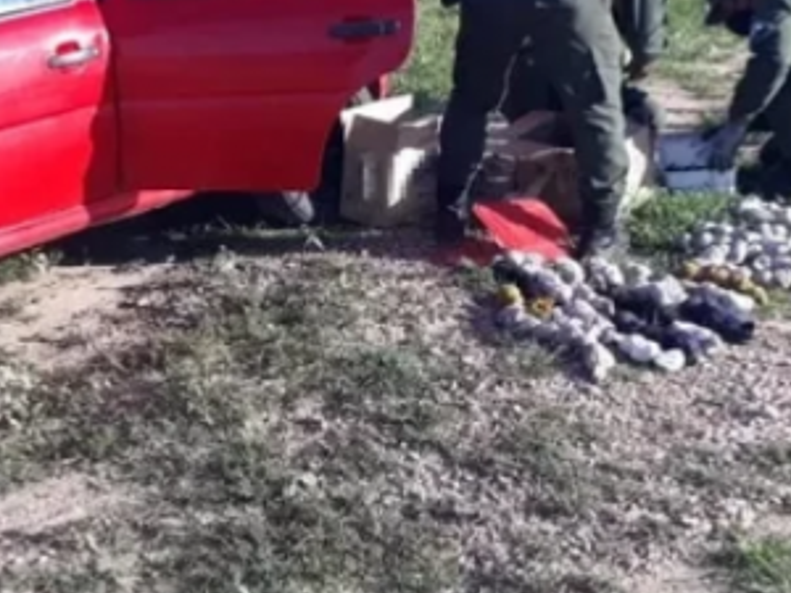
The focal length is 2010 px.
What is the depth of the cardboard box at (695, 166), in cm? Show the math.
Edges: (657, 171), (735, 171)
Real size ~ 30.7 cm
Apparent size = 735 - 657 = 78 px
Distance = focal length * real size / apparent size = 2010 * 30.7 / 78 = 791.1 cm
